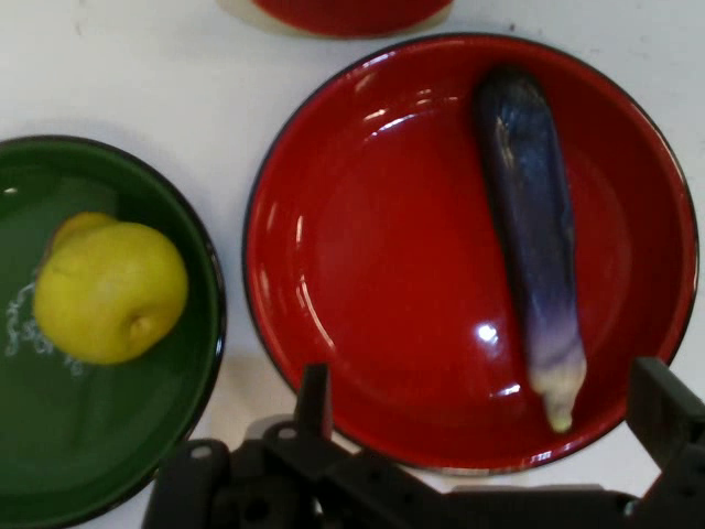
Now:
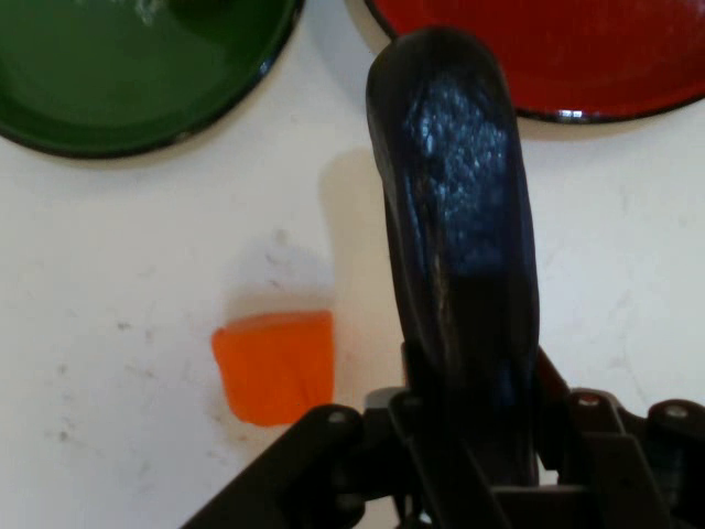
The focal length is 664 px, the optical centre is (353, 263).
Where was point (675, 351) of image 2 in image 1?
out of view
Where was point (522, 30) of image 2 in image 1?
[427, 368]
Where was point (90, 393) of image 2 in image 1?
out of view
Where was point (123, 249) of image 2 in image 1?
out of view
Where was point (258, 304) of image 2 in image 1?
out of view
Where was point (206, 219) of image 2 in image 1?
out of view
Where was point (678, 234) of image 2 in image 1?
out of view
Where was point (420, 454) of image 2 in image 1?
on the gripper
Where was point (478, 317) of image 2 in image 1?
out of view
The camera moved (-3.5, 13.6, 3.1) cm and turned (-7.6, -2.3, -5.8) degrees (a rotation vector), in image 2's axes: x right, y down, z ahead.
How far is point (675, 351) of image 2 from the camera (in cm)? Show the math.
Same point in image 1: out of view, so can't triangulate
Estimated depth: about 33.9 cm
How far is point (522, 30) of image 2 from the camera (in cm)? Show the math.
Same point in image 1: (427, 368)
Lens distortion: small
With the camera's turn undone = (427, 368) rotated by (7.6, 2.3, 5.8) degrees = (446, 288)
Shift in y = 288 - 30 = 258 px
Pixels from centre = 288 - 263 = 25 px
Depth = (focal length * move down - pixels from centre * move ahead) / shift = (664 * 13.6 - 25 * 3.1) / 258 = (9030.4 - 77.5) / 258 = 8952.9 / 258 = 34.7 cm
